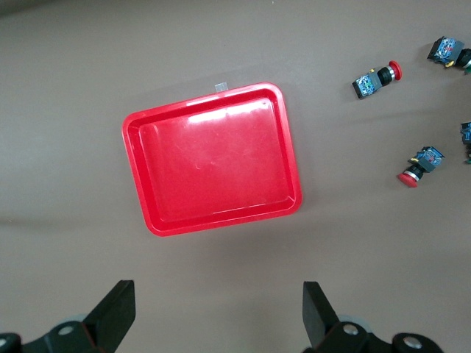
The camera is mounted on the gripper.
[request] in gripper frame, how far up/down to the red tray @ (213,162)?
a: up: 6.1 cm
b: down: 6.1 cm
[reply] a
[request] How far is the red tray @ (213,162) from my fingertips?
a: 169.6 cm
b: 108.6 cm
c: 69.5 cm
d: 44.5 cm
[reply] d
